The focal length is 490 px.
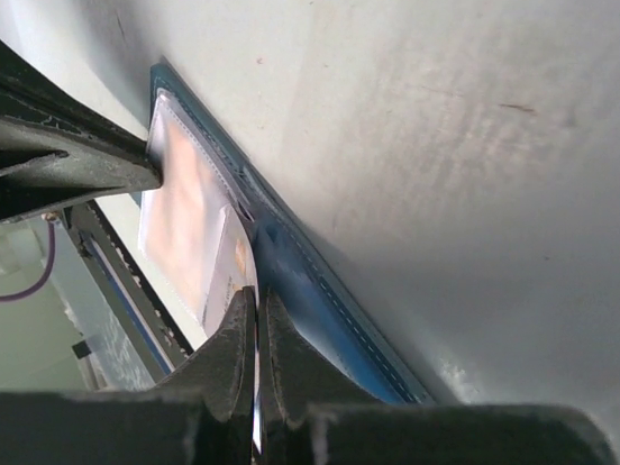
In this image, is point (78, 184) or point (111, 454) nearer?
point (111, 454)

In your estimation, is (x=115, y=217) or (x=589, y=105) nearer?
(x=589, y=105)

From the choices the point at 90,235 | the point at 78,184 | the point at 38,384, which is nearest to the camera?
the point at 78,184

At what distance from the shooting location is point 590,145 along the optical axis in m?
0.074

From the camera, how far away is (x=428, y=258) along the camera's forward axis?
107mm

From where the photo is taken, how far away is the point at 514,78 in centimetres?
7.9

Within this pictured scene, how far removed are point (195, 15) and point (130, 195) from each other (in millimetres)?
144

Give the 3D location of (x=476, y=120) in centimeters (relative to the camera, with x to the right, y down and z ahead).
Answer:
(2.8, -1.9, 8.6)

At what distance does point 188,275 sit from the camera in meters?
0.203

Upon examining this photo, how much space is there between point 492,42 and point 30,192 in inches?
7.20

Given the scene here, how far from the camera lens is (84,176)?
183 mm

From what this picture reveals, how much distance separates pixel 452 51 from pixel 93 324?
24.64 inches

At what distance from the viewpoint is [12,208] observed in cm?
19.0

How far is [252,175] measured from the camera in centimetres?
14.8

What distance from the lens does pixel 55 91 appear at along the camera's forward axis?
0.559ft

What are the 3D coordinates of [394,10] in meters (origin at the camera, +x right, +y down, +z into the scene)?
(0.015, -0.040, 0.091)

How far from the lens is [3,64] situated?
0.162 meters

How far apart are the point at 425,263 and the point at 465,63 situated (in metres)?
0.043

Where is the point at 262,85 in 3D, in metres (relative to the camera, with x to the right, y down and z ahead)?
(-0.013, -0.039, 0.130)

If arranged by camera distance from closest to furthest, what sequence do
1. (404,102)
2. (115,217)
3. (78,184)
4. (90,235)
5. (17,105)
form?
1. (404,102)
2. (17,105)
3. (78,184)
4. (115,217)
5. (90,235)

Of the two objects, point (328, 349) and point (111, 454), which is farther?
point (328, 349)

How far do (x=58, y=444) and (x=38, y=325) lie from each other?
1.659 meters

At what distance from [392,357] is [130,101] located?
0.531 ft
